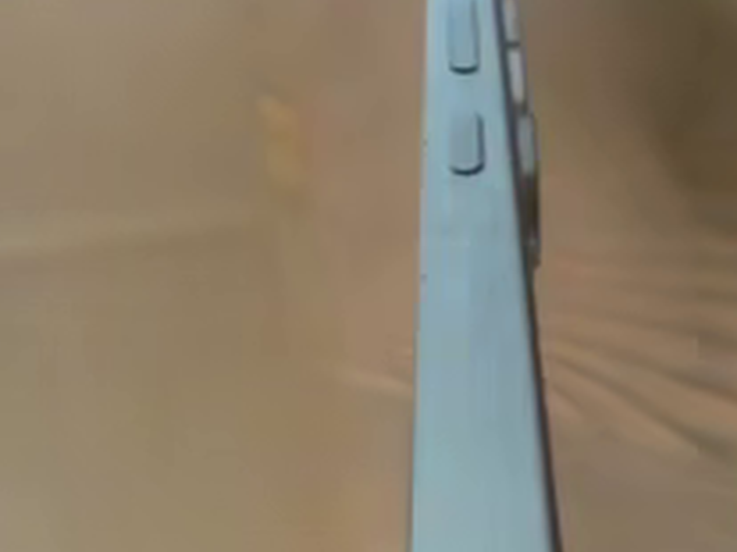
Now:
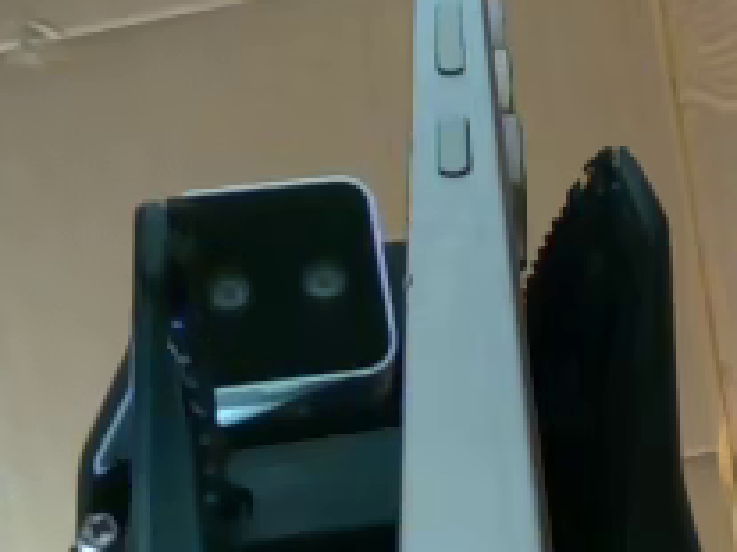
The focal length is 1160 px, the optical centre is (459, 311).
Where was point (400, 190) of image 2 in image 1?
[63, 440]
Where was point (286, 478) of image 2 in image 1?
moved
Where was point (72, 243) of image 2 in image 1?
out of view
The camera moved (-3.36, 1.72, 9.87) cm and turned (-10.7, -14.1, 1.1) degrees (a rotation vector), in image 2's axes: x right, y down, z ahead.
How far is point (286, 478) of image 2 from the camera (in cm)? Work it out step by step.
In image 1: it moved, so can't triangulate
Depth by eye ≈ 19.3 cm
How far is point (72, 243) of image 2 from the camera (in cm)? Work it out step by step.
In image 1: out of view, so can't triangulate
Depth by eye ≈ 76.3 cm
